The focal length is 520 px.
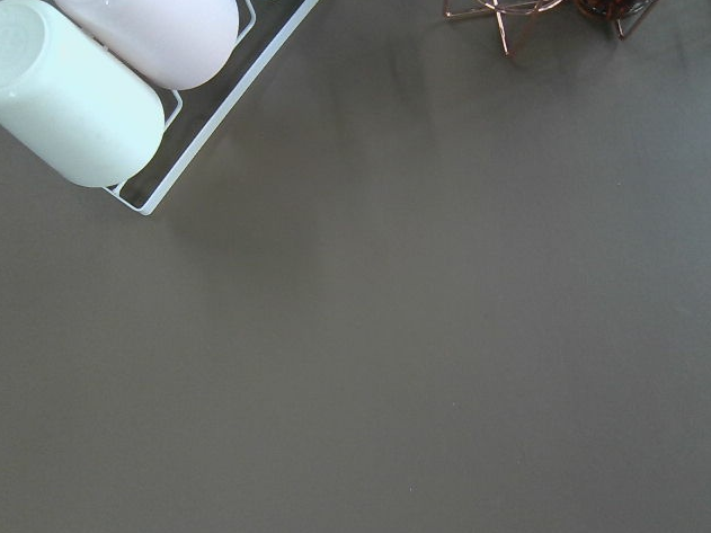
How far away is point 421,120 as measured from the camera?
40.0 cm

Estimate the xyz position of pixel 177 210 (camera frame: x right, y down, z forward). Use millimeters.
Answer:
(-134, -42, 394)

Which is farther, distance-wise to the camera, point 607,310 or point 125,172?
point 607,310

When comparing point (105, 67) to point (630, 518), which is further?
point (630, 518)

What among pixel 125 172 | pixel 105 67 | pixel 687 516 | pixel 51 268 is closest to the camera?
pixel 105 67

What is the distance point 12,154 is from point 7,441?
215 mm

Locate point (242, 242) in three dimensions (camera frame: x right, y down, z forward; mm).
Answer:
(-84, -18, 389)

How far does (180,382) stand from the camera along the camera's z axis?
14.75 inches

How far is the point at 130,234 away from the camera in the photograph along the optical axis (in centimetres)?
39.2

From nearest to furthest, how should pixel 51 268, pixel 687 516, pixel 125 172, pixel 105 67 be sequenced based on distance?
pixel 105 67, pixel 125 172, pixel 687 516, pixel 51 268

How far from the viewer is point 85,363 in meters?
0.378

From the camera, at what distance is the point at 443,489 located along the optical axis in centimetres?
35.9

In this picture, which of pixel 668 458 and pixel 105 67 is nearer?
pixel 105 67

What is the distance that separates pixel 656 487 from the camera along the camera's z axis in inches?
13.99

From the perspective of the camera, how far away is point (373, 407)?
1.209ft

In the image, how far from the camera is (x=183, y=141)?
401mm

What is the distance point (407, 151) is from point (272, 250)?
12.6 cm

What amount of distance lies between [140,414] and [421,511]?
20.8cm

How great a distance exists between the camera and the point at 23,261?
39.1 centimetres

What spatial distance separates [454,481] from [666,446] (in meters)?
0.148

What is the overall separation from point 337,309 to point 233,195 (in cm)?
11.6

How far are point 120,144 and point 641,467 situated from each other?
15.47 inches

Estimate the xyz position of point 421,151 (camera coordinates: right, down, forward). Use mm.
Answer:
(50, -87, 396)
